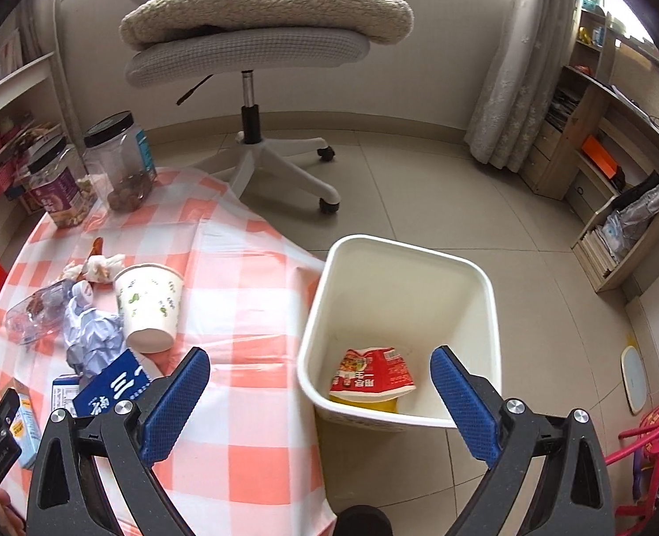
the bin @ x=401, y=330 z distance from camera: 46.3 cm.
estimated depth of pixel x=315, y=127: 115.3 cm.
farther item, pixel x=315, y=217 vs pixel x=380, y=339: Pixel x=315, y=217.
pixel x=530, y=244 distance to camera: 80.4 cm.
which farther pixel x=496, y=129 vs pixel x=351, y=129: Pixel x=351, y=129.
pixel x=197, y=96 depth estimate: 93.4 cm.
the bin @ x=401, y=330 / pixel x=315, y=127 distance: 104.8 cm.
